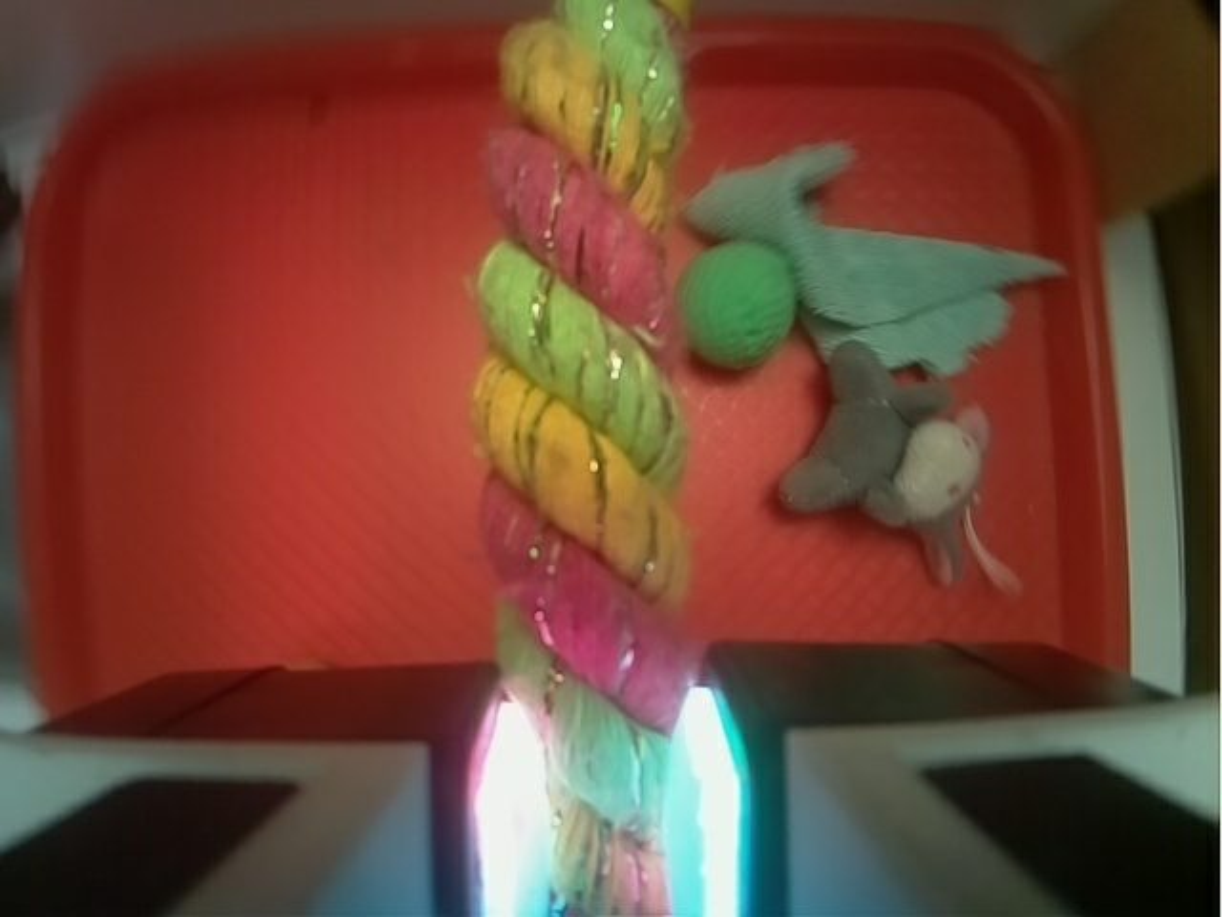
Taking the green ball as the reference point, is the red tray seen at <260, 228> to the right or to the left in the picture?
Options: right | left
left
Quick check: is the green ball too wide for fingers that open to 0.02 meters?
Options: No | Yes
Yes
